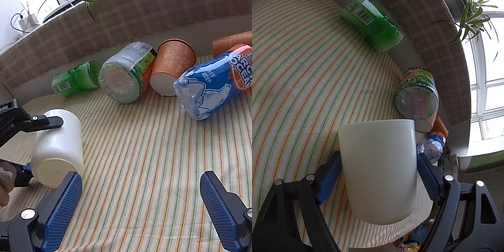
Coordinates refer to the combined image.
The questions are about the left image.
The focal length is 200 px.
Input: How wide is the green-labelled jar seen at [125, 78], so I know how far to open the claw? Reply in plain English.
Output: About 7.7 cm, judging by the image.
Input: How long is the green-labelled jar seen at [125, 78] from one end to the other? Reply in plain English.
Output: close to 11.9 cm
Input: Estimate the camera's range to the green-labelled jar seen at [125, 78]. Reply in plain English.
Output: About 30.7 cm.
